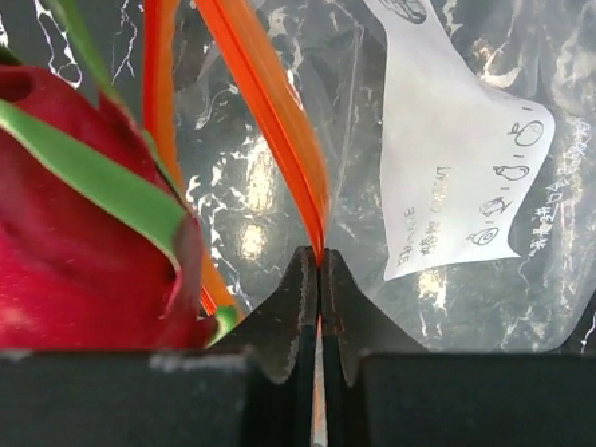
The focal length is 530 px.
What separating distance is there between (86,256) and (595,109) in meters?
0.28

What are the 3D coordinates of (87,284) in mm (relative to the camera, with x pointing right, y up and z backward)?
(-41, -12, -104)

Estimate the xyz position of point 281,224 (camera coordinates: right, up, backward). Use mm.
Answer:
(-11, 0, -358)

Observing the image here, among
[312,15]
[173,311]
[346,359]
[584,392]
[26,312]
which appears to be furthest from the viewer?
[312,15]

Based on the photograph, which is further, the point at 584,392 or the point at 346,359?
the point at 346,359

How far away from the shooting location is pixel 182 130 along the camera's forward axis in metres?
0.35

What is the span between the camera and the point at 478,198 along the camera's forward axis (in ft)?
1.02

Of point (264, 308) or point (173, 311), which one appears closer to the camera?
point (264, 308)

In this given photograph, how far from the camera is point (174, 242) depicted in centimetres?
11.7

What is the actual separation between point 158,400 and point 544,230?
31.8 centimetres

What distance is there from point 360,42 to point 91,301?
0.777 ft

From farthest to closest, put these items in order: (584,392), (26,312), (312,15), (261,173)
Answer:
(261,173)
(312,15)
(26,312)
(584,392)

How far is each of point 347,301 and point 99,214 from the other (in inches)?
2.06

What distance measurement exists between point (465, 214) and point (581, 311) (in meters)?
0.10

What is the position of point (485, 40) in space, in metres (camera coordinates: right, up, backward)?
(0.105, 0.102, -0.283)

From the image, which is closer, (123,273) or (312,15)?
(123,273)

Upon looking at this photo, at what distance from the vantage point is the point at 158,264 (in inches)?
4.62

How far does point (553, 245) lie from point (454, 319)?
80 mm

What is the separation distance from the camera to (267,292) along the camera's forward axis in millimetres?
381

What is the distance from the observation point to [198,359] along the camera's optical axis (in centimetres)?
3.5

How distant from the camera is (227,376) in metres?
0.03

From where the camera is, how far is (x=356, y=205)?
33.3 centimetres

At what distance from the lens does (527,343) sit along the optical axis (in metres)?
0.34
